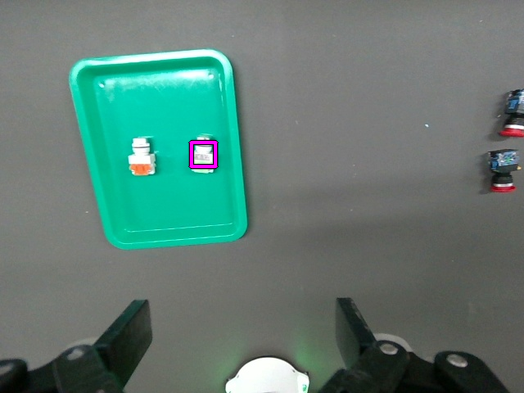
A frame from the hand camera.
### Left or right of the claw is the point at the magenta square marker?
left

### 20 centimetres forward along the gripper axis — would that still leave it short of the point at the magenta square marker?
yes

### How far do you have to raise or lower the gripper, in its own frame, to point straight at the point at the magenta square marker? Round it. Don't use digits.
up by eleven centimetres

